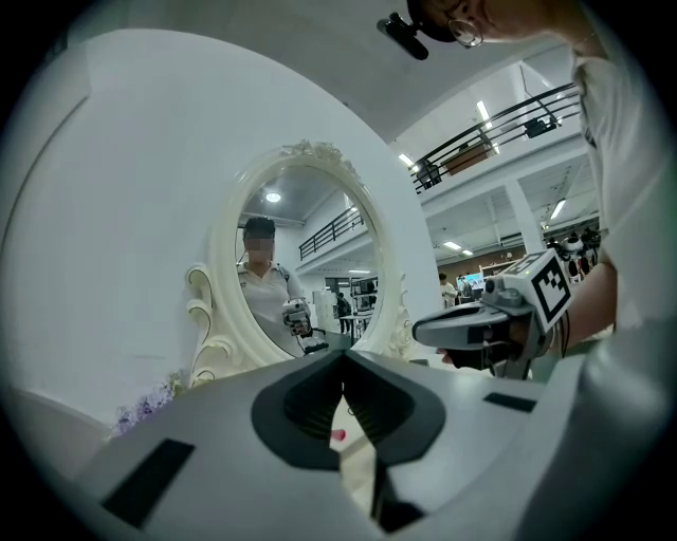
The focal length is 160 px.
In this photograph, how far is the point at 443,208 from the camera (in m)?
2.381

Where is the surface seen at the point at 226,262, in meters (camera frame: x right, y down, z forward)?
(-0.199, -0.014, 0.247)

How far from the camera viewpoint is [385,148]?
34.73 inches

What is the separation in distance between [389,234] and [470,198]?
2.532 m

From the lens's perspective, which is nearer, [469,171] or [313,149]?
[313,149]

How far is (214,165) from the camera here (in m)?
0.256

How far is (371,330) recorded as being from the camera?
455 millimetres

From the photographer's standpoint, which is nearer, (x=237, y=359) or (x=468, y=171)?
(x=237, y=359)

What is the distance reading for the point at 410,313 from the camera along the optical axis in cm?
55.6

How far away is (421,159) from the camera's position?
105.88 inches

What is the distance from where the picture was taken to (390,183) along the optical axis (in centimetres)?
73.1

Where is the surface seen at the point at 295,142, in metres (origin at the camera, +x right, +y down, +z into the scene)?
(-0.128, -0.373, 0.380)

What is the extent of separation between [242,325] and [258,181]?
0.303 metres

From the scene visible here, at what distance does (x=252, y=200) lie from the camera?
0.305 meters

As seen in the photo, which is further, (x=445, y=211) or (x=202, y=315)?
(x=445, y=211)

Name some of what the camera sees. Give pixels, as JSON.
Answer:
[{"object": "oval mirror", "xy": [302, 259]}]

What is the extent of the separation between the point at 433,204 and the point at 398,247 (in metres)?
2.666

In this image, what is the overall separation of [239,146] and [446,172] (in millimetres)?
3490
